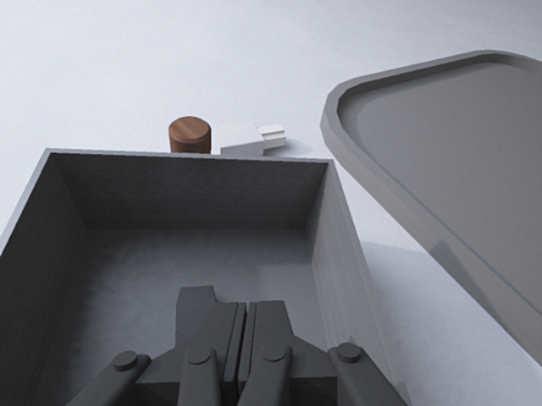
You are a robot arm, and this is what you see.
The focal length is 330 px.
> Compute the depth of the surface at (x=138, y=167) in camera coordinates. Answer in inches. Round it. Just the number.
5
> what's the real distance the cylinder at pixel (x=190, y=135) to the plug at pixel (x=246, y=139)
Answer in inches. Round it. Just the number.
2
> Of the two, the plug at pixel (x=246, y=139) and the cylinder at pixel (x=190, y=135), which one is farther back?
plug
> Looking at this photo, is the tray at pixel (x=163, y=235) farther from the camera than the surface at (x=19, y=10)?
no
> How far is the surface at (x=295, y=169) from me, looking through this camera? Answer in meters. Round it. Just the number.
0.13
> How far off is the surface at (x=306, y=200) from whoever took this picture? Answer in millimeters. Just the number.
140
